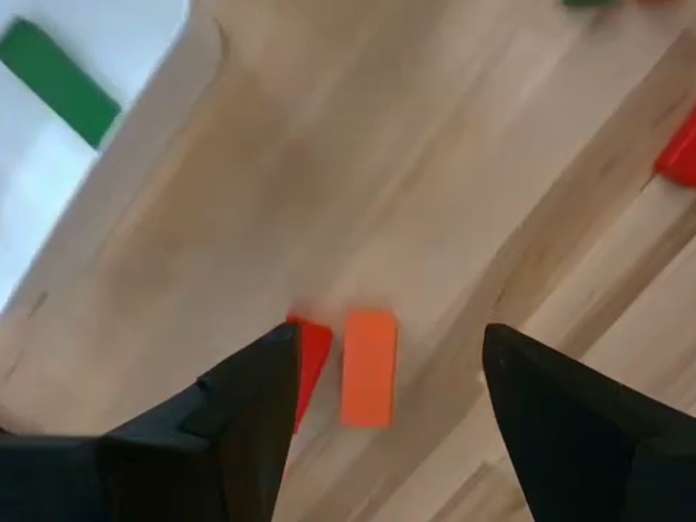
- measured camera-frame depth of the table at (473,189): 26.7 cm
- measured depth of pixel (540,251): 27.3 cm
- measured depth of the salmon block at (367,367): 26.4 cm
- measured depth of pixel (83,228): 22.8 cm
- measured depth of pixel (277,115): 26.2 cm
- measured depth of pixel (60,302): 28.7 cm
